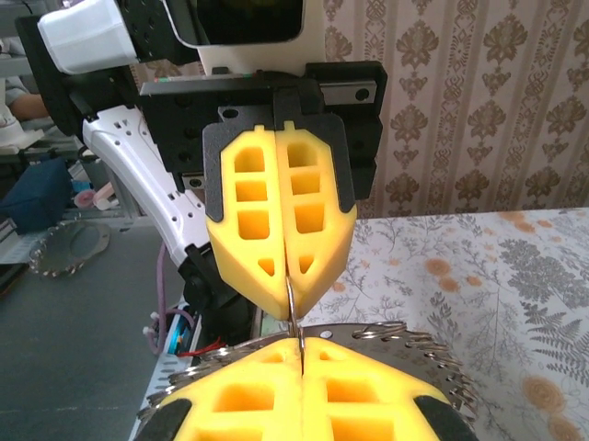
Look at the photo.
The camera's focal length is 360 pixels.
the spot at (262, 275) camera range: 11 centimeters.
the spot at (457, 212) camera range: 77 centimeters.
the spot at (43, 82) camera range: 38 centimeters.
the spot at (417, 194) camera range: 75 centimeters.
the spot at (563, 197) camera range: 74 centimeters.
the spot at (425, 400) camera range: 6 centimeters.
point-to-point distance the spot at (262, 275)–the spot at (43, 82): 41 centimeters.
